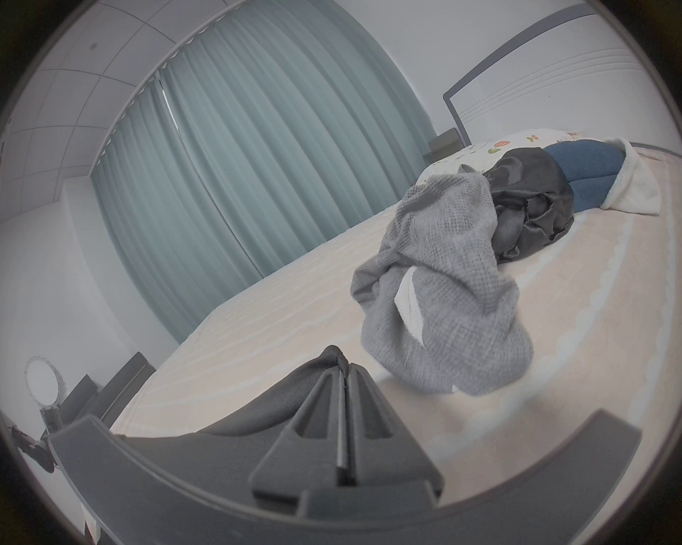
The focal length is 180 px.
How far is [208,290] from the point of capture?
1.480 meters

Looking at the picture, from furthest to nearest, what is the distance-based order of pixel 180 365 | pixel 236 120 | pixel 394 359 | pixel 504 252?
1. pixel 236 120
2. pixel 180 365
3. pixel 504 252
4. pixel 394 359

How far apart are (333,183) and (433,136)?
0.840 m

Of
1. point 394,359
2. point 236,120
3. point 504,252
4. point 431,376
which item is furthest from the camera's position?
point 236,120

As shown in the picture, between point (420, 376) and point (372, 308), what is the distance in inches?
3.62

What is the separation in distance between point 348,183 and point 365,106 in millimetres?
590

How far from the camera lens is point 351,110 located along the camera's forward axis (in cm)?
101.0

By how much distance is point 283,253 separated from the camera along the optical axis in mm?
1370

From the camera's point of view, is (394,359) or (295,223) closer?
(394,359)

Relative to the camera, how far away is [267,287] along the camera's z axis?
2.474ft

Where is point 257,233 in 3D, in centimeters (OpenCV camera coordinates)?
(-62.8, -29.8, 131.0)

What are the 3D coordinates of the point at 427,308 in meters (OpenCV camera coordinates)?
(0.058, 0.024, 0.114)

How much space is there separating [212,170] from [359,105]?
1.177m

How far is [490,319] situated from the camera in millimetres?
83

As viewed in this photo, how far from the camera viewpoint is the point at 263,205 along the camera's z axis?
123.6 centimetres

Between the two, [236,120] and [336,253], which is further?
[236,120]

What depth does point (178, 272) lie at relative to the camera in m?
1.413

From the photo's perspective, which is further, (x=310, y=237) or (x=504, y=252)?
(x=310, y=237)

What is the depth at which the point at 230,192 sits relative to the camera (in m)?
1.189

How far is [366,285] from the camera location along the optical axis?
0.251m

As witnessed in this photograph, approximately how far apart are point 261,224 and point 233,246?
309mm

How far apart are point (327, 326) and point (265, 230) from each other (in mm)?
1238

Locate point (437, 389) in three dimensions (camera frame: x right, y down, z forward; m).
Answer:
(0.067, 0.080, 0.105)
